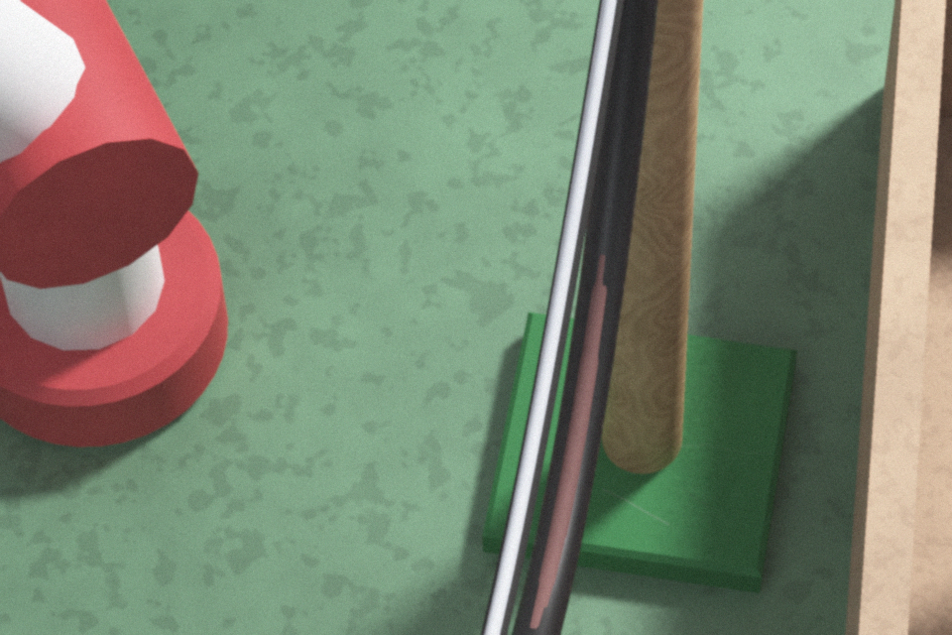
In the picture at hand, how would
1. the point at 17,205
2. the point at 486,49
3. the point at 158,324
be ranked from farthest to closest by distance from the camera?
the point at 486,49
the point at 158,324
the point at 17,205

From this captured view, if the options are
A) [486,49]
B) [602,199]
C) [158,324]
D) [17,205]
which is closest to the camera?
[602,199]

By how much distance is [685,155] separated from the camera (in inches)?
39.57

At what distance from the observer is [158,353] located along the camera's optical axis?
3.808 feet

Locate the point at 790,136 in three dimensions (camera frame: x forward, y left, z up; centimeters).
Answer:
(124.2, -11.2, 6.4)

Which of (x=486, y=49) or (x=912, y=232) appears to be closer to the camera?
(x=912, y=232)

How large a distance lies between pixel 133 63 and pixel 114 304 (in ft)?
0.310

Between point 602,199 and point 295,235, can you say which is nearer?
point 602,199

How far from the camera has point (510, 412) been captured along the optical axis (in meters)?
1.170

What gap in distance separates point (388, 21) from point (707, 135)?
0.125 meters

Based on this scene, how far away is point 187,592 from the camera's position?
3.783 feet

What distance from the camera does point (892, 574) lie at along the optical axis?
101.5cm

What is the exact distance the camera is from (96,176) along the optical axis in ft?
3.490

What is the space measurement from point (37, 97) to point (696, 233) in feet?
0.899

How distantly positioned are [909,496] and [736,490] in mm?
129

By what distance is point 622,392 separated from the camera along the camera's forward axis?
3.657ft

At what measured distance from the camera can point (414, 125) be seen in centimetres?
124.9

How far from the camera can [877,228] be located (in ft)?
3.876

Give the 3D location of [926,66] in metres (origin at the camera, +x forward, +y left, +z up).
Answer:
(1.110, -0.143, 0.079)

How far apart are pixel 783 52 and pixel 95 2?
282mm

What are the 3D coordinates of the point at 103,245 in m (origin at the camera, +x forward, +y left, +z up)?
(1.095, 0.116, 0.022)

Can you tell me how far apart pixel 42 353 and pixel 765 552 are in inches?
9.73
